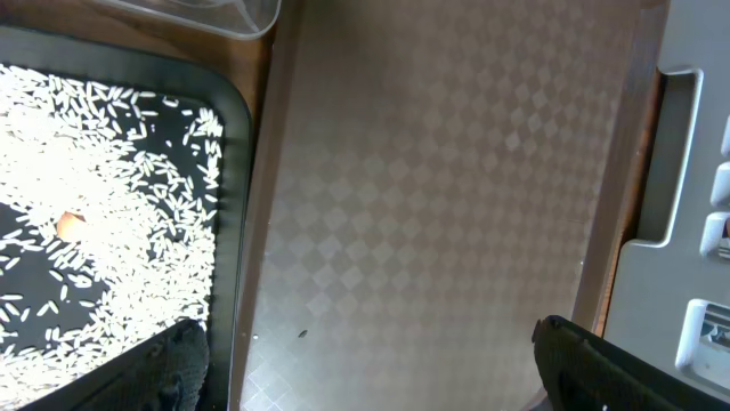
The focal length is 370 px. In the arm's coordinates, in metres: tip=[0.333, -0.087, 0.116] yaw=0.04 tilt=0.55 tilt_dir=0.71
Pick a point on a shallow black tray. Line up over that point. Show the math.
Shallow black tray: pixel (43, 51)
Spot straight below the gripper: (269, 240)
Gap right in the picture ~ -0.087 m
Gap up in the picture ~ 0.085 m
Picture right, in the arm's axes = (cos(yaw), sin(yaw)) = (cos(0.04), sin(0.04)) = (0.999, 0.040)
Picture up, in the arm's axes = (-sin(yaw), cos(yaw)) = (-0.040, 0.999)
Move = gap right * picture right + gap up * picture up = -0.087 * (0.999, 0.040) + 0.085 * (-0.040, 0.999) = (-0.090, 0.081) m
New position = tip + move = (0.333, -0.087) + (-0.090, 0.081) = (0.243, -0.006) m
Length of the move = sqrt((-0.090)**2 + 0.081**2) = 0.121 m
Already lined up (within 0.02 m)? 0.121 >= 0.02, so no
